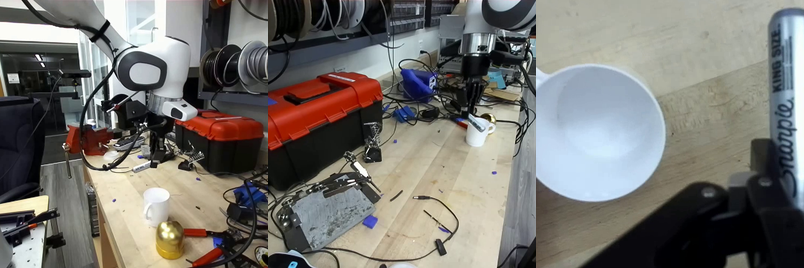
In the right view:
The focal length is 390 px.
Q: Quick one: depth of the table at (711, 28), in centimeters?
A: approximately 28 centimeters
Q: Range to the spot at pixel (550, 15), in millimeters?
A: approximately 273 millimeters
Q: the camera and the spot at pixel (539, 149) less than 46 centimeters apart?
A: yep
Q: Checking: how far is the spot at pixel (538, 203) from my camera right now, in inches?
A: approximately 12 inches
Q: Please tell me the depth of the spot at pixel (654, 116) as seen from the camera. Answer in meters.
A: approximately 0.23 meters
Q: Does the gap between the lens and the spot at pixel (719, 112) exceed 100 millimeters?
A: yep
